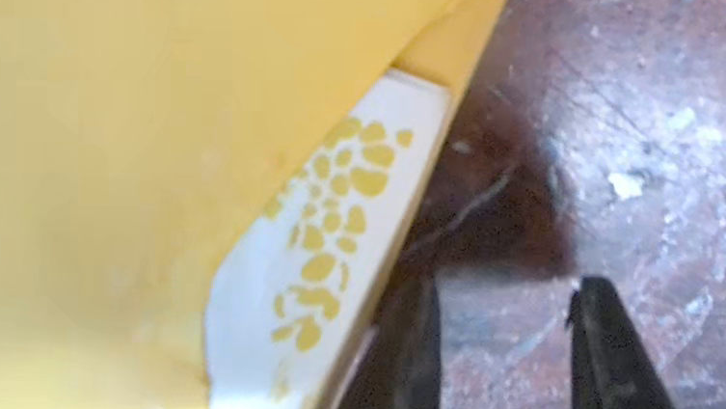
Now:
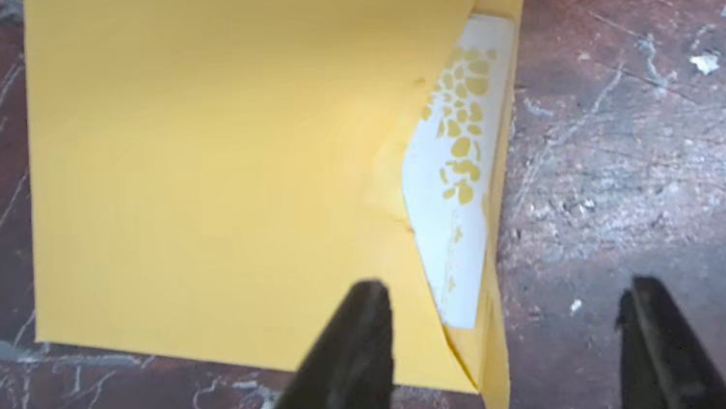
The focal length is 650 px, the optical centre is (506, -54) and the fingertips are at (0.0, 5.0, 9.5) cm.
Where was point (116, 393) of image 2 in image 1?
out of view
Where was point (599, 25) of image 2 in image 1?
[493, 105]
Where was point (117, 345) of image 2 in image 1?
out of view
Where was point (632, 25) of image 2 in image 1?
[542, 115]
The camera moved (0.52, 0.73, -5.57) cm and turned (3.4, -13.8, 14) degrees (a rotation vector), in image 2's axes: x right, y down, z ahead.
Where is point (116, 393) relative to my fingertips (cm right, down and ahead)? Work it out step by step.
Same point in image 1: out of view, so can't triangulate
Depth: about 16.4 cm
Right of the camera: about -9.9 cm
Down from the camera: about 10.6 cm
From the fingertips = (right, down, depth) - fingertips = (-9.9, 10.6, 16.4) - (0.0, 5.0, 9.5) = (-9.9, 5.6, 6.9) cm
If I closed now, would that point be between the fingertips? no
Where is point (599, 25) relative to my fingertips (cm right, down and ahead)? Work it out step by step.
Same point in image 1: (493, 105)
Lens distortion: small
Corrected for the turn = (493, 105) rotated by (-3.4, 13.8, -14) degrees = (698, 131)
Shift in y = 131 - 25 = 106 px
Pixels from centre = 131 - (-54) = 185 px
Depth = (focal length * move down - pixels from centre * move ahead) / shift = (650 * 0.73 - 185 * (-5.57)) / 106 = (474.5 - (-1030.45)) / 106 = 1504.95 / 106 = 14.2 cm
Right of the camera = (x - centre x) * depth / focal length = (599 - 506) * 14.2 / 650 = 2.0 cm
Down from the camera = (y - centre y) * depth / focal length = (25 - (-54)) * 14.2 / 650 = 1.7 cm
From the fingertips = (right, down, depth) - fingertips = (2.0, 1.7, 14.2) - (0.0, 5.0, 9.5) = (2.0, -3.3, 4.7) cm
If I closed now, would that point be between the fingertips? no
